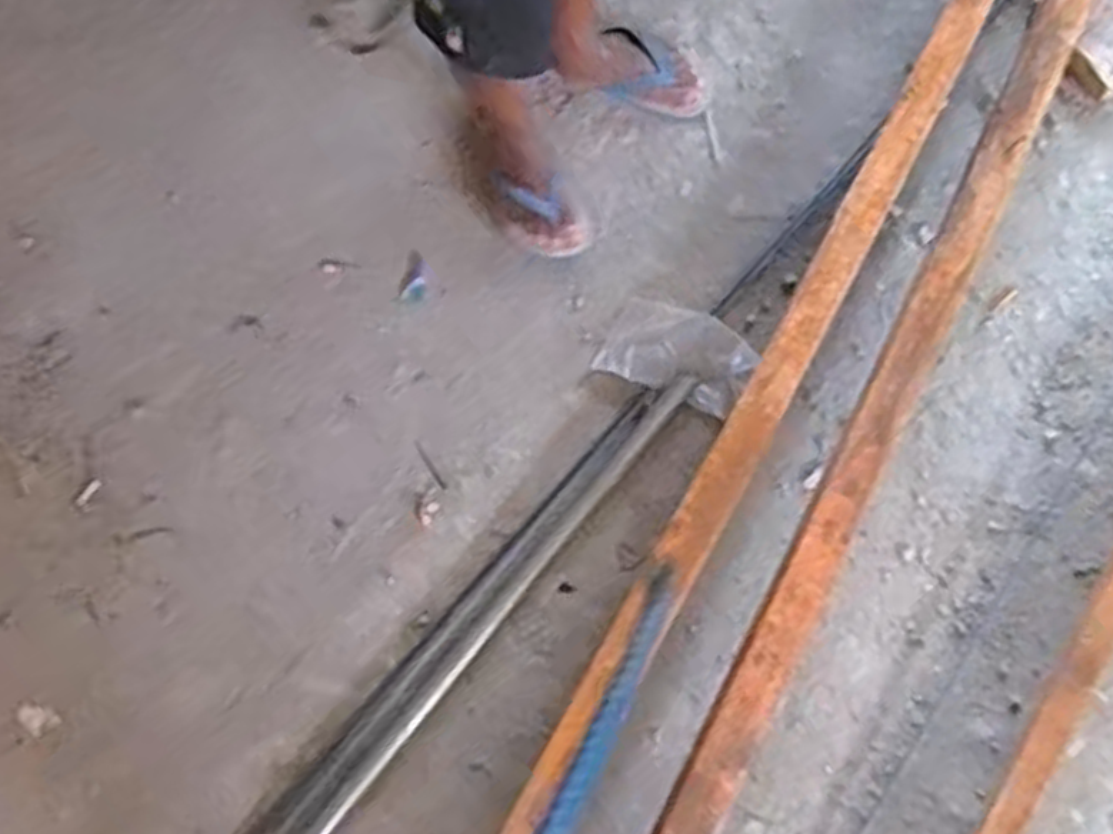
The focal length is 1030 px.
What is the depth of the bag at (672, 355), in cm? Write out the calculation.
Endpoints: (609, 328), (748, 379)
True span ≈ 19.4 cm
Apparent span = √((748 − 609)² + (379 − 328)²) = 148 px
Distance from the camera = focal length × true span / apparent span = 1030 × 19.4 / 148 = 135.0 cm
